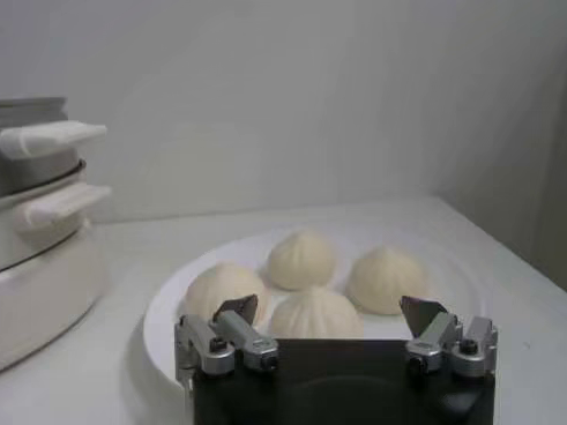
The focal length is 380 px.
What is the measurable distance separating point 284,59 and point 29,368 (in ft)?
1.771

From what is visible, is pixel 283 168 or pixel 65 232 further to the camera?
pixel 283 168

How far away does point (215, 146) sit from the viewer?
2.231 ft

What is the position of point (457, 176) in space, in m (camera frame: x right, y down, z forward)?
(0.349, -0.073, 0.730)

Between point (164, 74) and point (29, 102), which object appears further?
point (164, 74)

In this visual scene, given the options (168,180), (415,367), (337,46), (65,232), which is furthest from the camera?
(168,180)

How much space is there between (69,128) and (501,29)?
2.285 ft

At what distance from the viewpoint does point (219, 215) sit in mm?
706

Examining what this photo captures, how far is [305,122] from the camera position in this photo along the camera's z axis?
0.675 m

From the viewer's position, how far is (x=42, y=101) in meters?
0.355

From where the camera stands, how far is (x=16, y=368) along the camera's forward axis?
1.159ft

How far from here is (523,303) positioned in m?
0.364

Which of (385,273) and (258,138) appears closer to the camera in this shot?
(385,273)

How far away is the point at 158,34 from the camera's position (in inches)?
24.21

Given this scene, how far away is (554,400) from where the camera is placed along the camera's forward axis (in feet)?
0.827

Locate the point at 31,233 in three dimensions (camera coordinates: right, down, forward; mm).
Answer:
(-218, 19, 345)

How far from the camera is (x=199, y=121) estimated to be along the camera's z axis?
665 millimetres

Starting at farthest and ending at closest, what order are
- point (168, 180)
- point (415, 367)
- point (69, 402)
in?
point (168, 180)
point (69, 402)
point (415, 367)

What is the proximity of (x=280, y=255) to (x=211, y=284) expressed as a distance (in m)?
0.089

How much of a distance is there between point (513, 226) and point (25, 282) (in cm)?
84.3

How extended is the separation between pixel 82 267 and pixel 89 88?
0.365 metres

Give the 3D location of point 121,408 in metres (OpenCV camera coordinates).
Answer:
(-0.123, 0.150, 0.297)

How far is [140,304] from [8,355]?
0.407 ft
